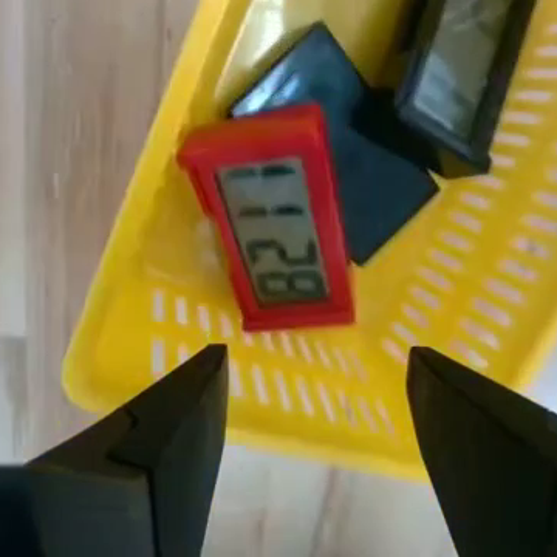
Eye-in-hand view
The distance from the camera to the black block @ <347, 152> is 6 inches.
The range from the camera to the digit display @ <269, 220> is 5 inches.
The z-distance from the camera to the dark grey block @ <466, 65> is 5 inches.
